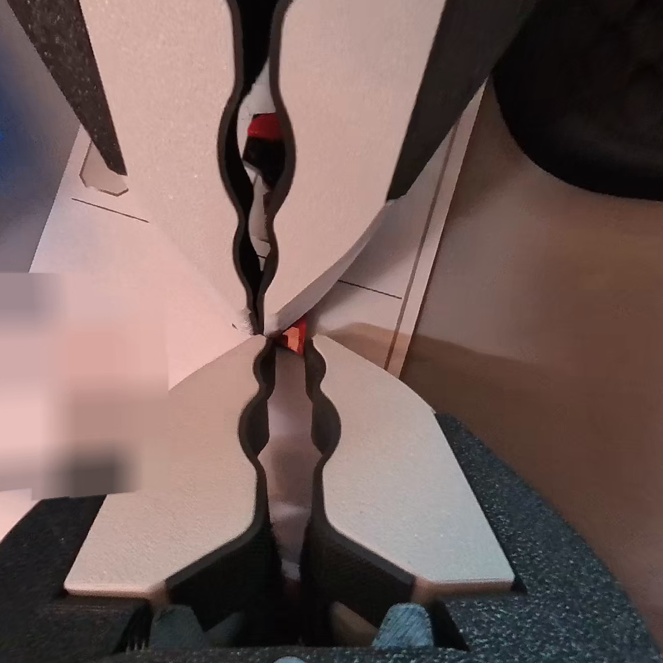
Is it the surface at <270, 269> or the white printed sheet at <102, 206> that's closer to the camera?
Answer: The surface at <270, 269>
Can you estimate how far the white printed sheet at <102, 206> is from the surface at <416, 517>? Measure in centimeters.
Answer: 13.9 centimeters
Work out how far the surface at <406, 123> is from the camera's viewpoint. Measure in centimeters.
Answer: 9.2 centimeters
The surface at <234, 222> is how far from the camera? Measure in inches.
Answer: 4.1 inches
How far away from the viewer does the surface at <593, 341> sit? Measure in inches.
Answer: 6.4 inches
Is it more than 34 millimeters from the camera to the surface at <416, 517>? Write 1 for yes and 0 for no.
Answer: 1
